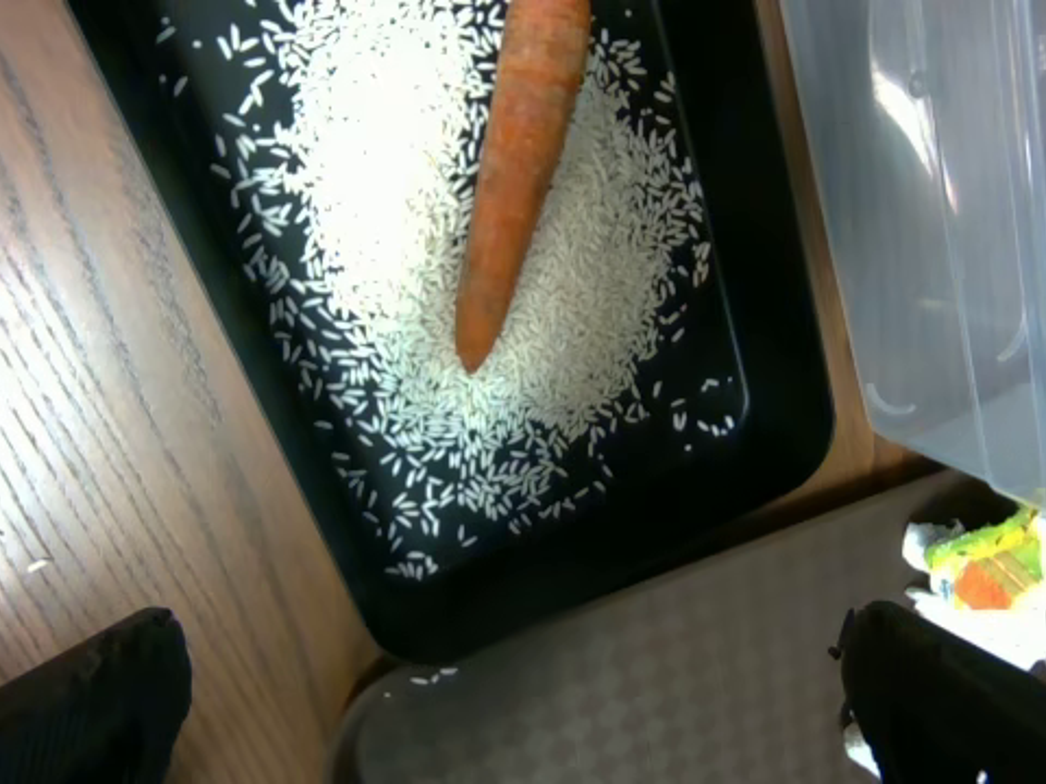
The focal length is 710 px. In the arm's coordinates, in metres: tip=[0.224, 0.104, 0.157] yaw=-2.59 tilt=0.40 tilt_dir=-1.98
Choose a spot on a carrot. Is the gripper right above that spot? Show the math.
Carrot: pixel (541, 62)
Where the gripper would land: (355, 383)
Offset right in the picture ~ 0.057 m
Offset up in the picture ~ 0.104 m
Picture right, in the arm's axes = (cos(yaw), sin(yaw)) = (cos(-2.59), sin(-2.59)) = (-0.852, -0.524)
Picture up, in the arm's axes = (-sin(yaw), cos(yaw)) = (0.524, -0.852)
Move = offset right * picture right + offset up * picture up = 0.057 * (-0.852, -0.524) + 0.104 * (0.524, -0.852) = (0.006, -0.118) m
New position = tip + move = (0.224, 0.104) + (0.006, -0.118) = (0.230, -0.014) m
Length of the move = sqrt(0.006**2 + (-0.118)**2) = 0.118 m
Lined up (within 0.02 m)? 0.118 >= 0.02, so no
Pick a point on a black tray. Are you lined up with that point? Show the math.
Black tray: pixel (696, 480)
Where the gripper would land: (355, 383)
Offset right in the picture ~ 0.138 m
Offset up in the picture ~ -0.047 m
Picture right, in the arm's axes = (cos(yaw), sin(yaw)) = (cos(-2.59), sin(-2.59)) = (-0.852, -0.524)
Picture up, in the arm's axes = (-sin(yaw), cos(yaw)) = (0.524, -0.852)
Move = offset right * picture right + offset up * picture up = 0.138 * (-0.852, -0.524) + (-0.047) * (0.524, -0.852) = (-0.142, -0.032) m
New position = tip + move = (0.224, 0.104) + (-0.142, -0.032) = (0.082, 0.072) m
Length of the move = sqrt((-0.142)**2 + (-0.032)**2) = 0.146 m
Lined up (within 0.02 m)? 0.146 >= 0.02, so no
